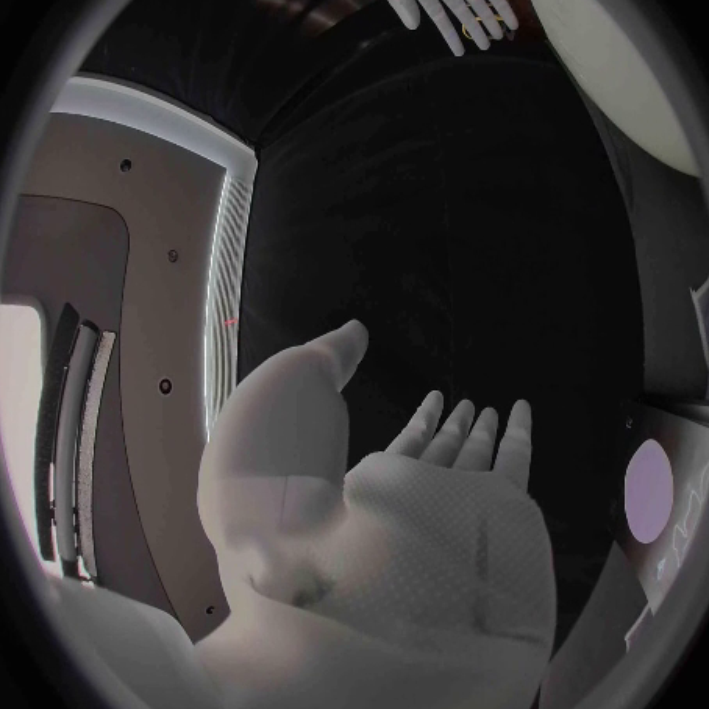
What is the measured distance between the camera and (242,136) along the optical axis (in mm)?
1126

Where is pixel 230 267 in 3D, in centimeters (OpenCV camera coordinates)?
(-85.3, -46.9, 125.7)

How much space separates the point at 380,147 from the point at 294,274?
587 millimetres

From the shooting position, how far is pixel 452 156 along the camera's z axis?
1.683 feet

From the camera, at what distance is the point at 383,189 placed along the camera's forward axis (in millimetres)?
665

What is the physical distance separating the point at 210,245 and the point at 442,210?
1.386 metres

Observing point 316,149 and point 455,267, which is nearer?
point 455,267

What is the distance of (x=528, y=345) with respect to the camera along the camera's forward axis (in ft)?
1.352

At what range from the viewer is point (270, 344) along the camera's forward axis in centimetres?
107.2

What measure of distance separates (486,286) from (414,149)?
18.60 inches

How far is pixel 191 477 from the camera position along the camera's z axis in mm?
1086

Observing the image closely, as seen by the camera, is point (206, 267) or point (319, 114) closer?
point (319, 114)

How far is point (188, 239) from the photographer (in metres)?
1.029

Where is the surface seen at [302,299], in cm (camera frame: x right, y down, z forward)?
(-23.5, -19.8, 91.2)

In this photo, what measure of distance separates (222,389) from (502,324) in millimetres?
1543

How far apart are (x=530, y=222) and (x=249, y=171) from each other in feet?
5.693

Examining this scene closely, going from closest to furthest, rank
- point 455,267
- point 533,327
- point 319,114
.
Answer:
point 533,327 → point 455,267 → point 319,114

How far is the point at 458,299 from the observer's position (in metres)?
0.523

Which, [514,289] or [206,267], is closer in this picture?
[514,289]

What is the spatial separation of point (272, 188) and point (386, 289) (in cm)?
103.1

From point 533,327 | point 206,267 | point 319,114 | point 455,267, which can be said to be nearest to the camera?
point 533,327

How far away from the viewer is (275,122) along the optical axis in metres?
1.050

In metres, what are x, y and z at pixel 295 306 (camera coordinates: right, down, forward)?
(-0.271, -0.175, 0.941)
